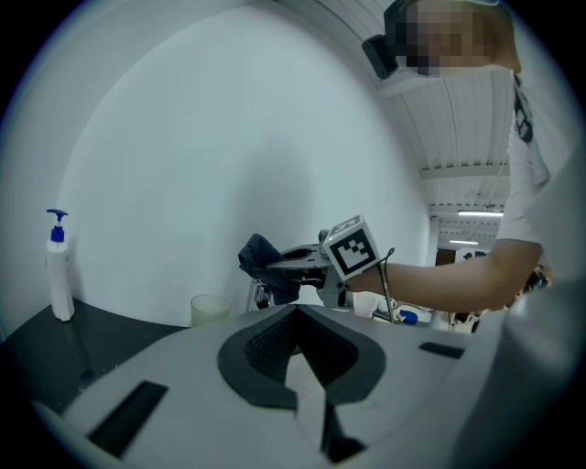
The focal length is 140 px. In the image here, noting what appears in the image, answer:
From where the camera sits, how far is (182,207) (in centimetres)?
25.1

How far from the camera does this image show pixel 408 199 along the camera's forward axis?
110.1cm

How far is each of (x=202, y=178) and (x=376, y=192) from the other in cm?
79.7

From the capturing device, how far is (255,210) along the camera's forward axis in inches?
13.54

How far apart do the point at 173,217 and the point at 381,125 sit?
1306 mm

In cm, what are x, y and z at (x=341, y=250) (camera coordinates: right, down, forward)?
(6.5, 2.1, 18.3)

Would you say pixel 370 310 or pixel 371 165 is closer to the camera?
pixel 370 310

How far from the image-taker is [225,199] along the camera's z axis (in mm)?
302

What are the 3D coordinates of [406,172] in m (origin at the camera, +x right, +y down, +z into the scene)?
(1.124, -0.623, 1.081)

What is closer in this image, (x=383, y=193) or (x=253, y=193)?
(x=253, y=193)

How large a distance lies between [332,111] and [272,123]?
0.35 metres

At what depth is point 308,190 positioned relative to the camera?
42.7 centimetres

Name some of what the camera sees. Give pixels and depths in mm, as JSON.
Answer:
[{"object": "faucet", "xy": [262, 295], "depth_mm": 279}, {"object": "cloth", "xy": [264, 260], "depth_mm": 249}]

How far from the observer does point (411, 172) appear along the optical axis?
1212 mm

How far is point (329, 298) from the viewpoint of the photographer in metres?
0.22

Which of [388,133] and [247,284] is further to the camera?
[388,133]

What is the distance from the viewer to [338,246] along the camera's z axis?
18.3 cm

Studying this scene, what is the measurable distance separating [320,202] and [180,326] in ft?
1.78
